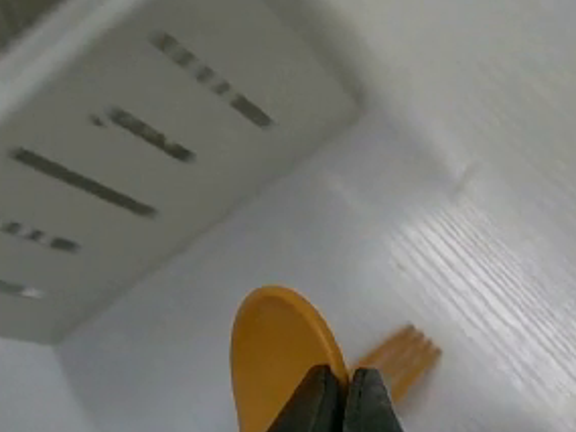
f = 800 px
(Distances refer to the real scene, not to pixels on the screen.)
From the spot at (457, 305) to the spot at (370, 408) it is 7.9 inches.
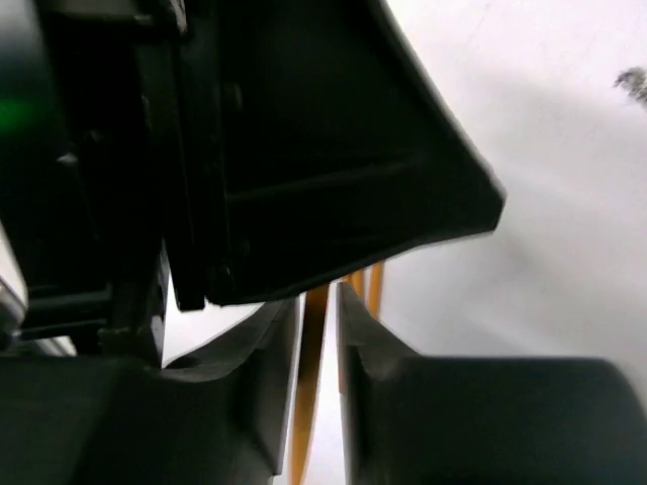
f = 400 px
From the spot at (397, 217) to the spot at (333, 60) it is 1.5 inches.
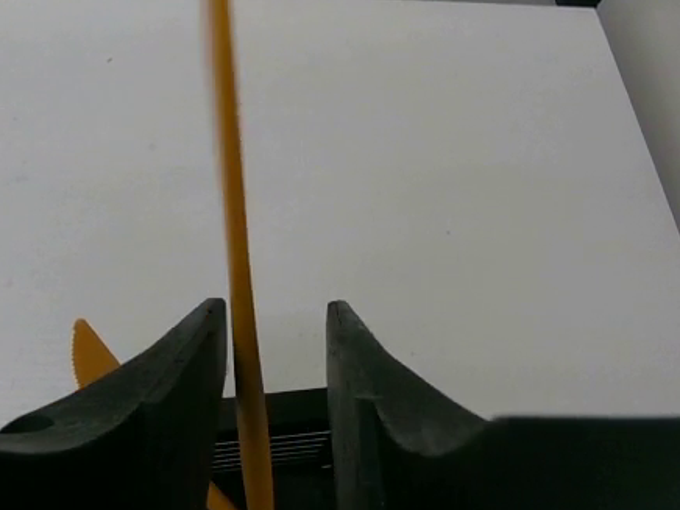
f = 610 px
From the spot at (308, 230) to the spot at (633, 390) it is 8.1 inches.
